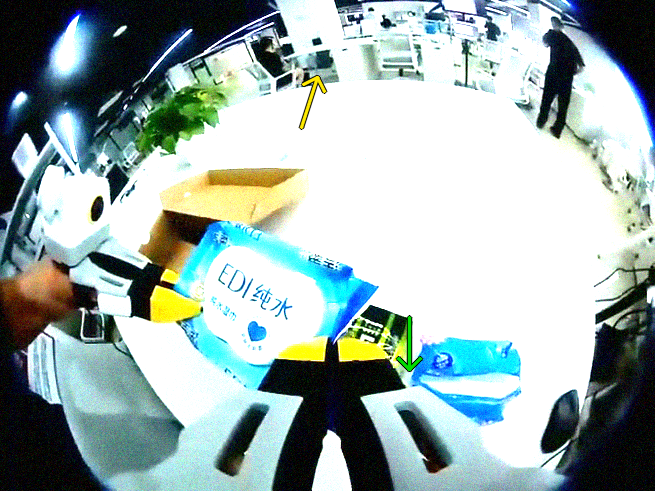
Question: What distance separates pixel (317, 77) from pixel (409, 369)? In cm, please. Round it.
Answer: About 466 centimetres.

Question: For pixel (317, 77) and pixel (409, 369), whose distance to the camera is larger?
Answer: Pixel (317, 77).

